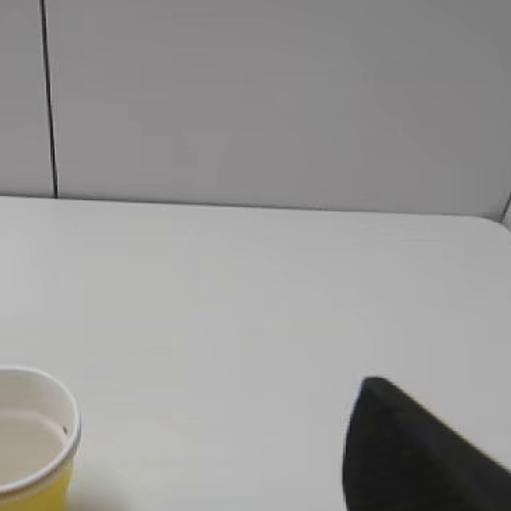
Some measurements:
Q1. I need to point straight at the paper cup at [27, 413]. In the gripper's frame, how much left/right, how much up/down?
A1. 64 mm left; 112 mm down

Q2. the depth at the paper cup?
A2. 327 mm

